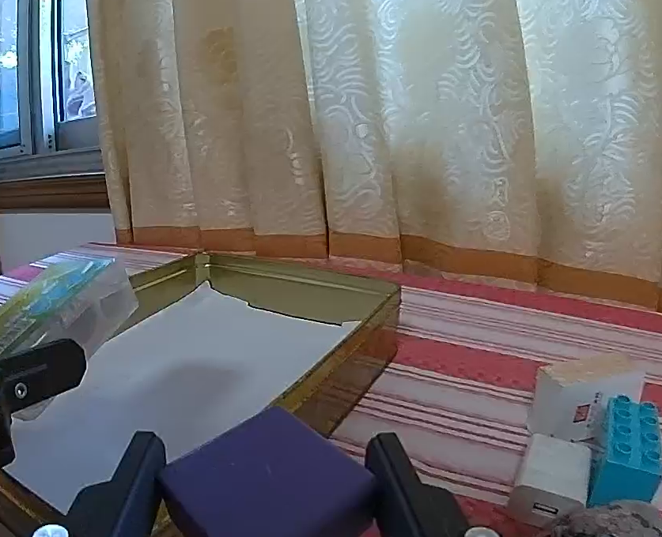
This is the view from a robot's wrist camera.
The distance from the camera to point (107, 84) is 607mm.
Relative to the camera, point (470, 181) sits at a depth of 502mm.
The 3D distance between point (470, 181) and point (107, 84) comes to 501mm.
